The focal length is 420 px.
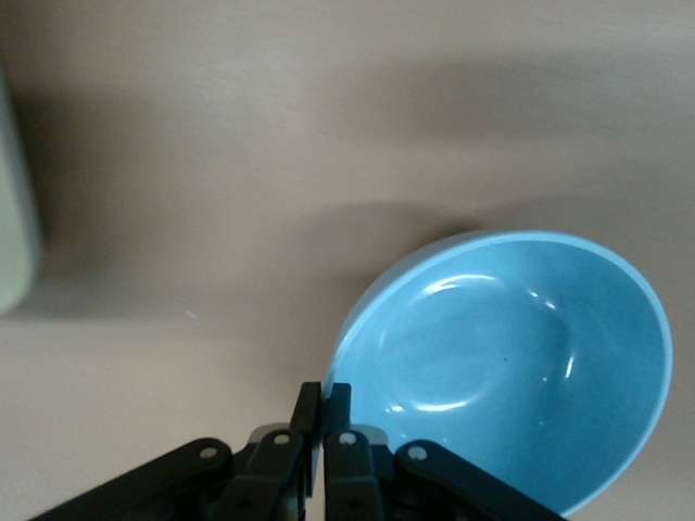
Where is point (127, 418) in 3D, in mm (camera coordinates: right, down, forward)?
(-141, 97, 264)

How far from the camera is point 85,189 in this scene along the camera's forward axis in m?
0.209

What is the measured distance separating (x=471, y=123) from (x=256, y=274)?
0.419 ft

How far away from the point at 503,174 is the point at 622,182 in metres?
0.055

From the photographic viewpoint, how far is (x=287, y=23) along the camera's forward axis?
0.176 metres

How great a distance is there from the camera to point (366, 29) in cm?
17.5

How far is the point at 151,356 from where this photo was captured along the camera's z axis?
245 mm

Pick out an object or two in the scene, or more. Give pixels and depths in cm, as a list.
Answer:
- blue bowl (510,358): 20.2 cm

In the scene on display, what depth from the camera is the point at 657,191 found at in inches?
7.54

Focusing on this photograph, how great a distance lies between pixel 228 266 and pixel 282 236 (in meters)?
0.035

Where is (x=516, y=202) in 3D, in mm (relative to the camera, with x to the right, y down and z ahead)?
(78, -30, 198)

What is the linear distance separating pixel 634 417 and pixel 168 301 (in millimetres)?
226

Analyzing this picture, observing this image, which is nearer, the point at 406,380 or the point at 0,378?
the point at 406,380

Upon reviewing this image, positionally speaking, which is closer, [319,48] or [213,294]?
[319,48]

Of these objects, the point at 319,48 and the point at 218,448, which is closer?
the point at 218,448

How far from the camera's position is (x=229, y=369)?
0.801 ft

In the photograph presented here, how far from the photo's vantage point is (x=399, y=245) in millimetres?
209

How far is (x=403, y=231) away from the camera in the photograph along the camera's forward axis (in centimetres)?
20.6
